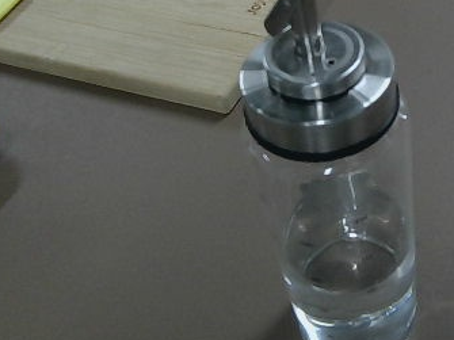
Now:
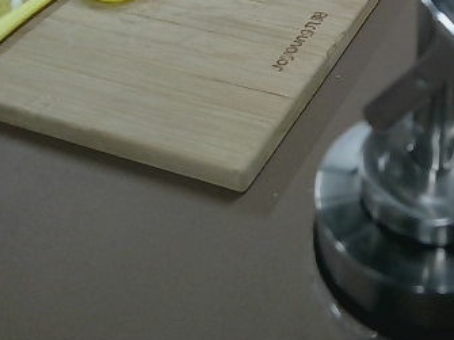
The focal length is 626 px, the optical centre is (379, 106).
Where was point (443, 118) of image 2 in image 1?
[308, 27]
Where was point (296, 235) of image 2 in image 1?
hidden
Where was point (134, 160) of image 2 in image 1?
[138, 93]
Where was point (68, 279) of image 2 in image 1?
[93, 185]
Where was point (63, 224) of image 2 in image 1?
[85, 145]
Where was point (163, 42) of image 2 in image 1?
out of view
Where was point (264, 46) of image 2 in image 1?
out of view
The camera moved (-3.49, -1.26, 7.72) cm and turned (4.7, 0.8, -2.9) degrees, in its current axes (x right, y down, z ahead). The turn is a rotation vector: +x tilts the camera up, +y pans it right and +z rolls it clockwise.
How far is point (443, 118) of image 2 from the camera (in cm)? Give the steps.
Match in image 1: (308, 27)
Lens distortion: small
Corrected for the turn = (308, 27) rotated by (-4.7, -0.8, 2.9) degrees = (302, 75)
Shift in x = 302 − 443 = -141 px
Pixels from centre = 302 − 379 = -77 px
Depth = (focal length × move right − pixels from centre × move ahead) ÷ shift = (626 × (-3.49) − (-77) × 7.72) ÷ (-141) = (-2184.74 − (-594.44)) ÷ (-141) = -1590.3 ÷ (-141) = 11.3 cm
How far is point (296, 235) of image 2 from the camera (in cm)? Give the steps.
Match in image 1: hidden, so can't triangulate
Depth by eye ≈ 31.9 cm
